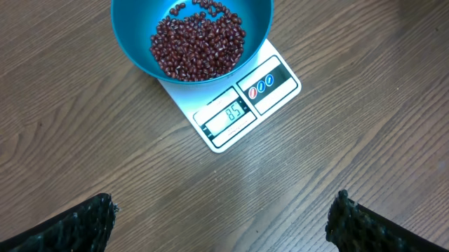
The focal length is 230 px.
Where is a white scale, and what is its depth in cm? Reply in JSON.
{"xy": [226, 105], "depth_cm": 30.3}
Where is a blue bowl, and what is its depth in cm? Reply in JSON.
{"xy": [136, 14], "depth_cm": 26.6}
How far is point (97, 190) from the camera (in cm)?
30.8
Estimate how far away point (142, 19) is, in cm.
27.8
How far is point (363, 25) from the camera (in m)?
0.338
